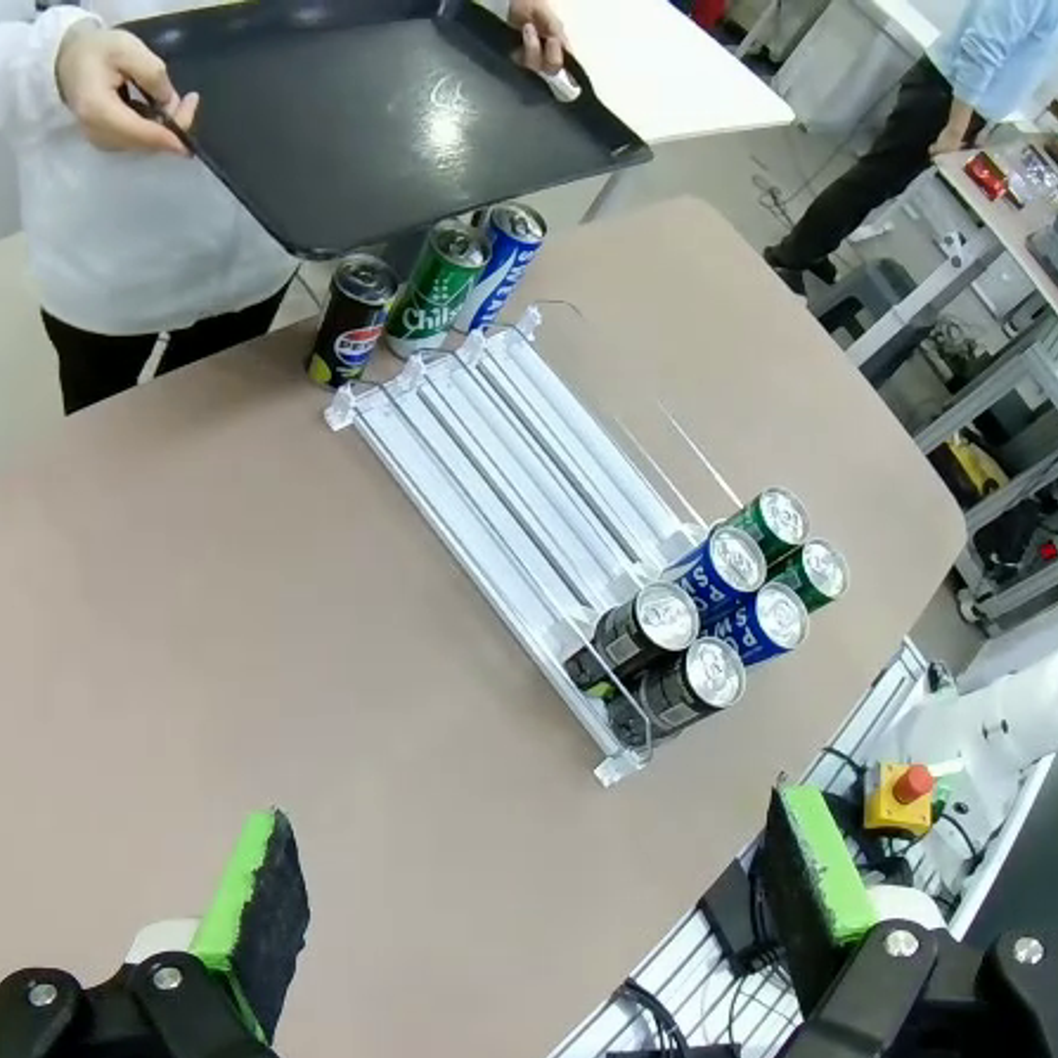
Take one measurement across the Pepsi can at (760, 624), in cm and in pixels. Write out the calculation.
True size ≈ 4.5 cm
Edge pixels: (744, 602), (781, 651)
Size in pixels = sqrt((781 - 744)^2 + (651 - 602)^2) = 61 px
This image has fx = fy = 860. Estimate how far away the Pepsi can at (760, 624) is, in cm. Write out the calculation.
Depth = focal length * true size / size in pixels = 860 * 4.5 / 61 = 63.4 cm
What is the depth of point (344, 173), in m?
0.589
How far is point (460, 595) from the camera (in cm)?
67.5
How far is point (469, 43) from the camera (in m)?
0.735
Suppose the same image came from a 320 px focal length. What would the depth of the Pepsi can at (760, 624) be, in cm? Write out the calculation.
Depth = focal length * true size / size in pixels = 320 * 4.5 / 61 = 23.6 cm
